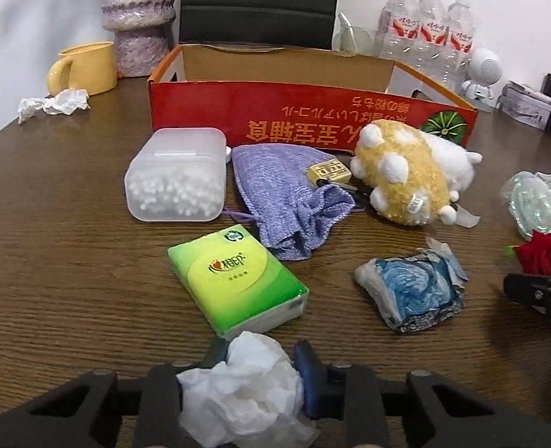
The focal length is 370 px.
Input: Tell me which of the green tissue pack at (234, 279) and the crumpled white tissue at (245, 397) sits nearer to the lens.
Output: crumpled white tissue
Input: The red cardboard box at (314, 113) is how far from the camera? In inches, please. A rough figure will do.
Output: 12
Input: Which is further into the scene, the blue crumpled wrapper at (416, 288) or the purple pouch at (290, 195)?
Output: purple pouch
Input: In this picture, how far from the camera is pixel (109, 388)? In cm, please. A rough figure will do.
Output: 8
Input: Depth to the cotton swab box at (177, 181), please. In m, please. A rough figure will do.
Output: 0.22
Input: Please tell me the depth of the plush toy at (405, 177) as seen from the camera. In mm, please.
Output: 236
